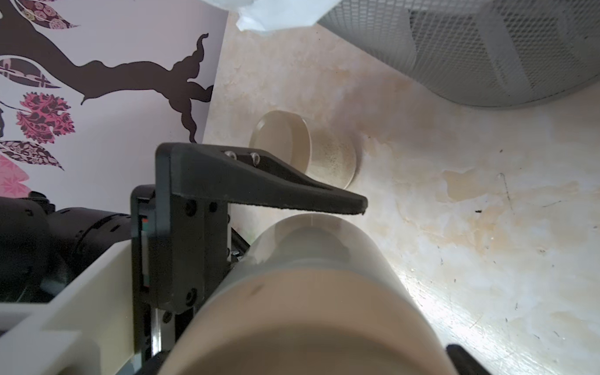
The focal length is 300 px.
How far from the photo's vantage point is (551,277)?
8.93 inches

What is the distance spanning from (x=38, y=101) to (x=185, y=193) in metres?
0.605

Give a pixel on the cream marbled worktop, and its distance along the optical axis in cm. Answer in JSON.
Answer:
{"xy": [560, 264], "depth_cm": 22.4}

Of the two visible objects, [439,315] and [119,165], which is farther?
[119,165]

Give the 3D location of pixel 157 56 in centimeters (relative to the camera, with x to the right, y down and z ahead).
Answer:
(-29.5, -25.3, 63.6)

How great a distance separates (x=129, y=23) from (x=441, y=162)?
61.4cm

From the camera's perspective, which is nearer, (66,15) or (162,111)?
(66,15)

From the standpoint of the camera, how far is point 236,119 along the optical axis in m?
0.589

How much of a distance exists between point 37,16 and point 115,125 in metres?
0.194

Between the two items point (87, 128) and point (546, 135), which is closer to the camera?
point (546, 135)

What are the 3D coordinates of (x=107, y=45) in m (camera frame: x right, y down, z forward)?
(-0.361, -0.248, 0.579)

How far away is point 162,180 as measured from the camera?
0.422 ft

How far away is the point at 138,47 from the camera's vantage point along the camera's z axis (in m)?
0.611

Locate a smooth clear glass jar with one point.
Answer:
(319, 237)

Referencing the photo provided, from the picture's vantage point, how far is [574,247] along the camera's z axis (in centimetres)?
21.9

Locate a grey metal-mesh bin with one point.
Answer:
(538, 13)

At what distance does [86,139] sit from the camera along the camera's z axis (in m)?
0.608

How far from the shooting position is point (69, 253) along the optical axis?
16.6 cm

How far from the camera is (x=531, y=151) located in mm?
243

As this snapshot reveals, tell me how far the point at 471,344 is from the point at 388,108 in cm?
24.3
